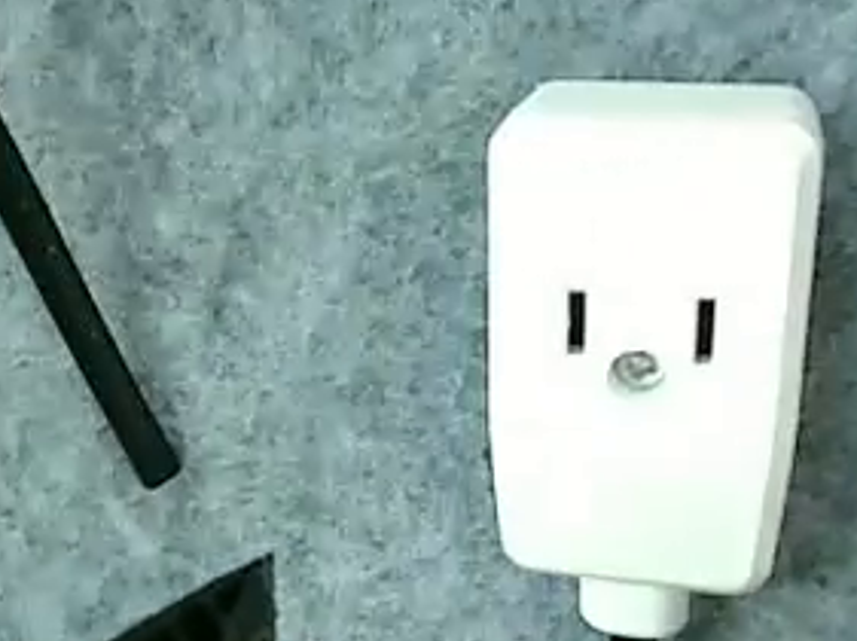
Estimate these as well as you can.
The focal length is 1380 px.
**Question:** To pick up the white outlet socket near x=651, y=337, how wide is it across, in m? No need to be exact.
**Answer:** I'd say 0.03 meters.

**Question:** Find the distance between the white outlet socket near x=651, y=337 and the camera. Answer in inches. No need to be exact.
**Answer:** It's 5 inches away.

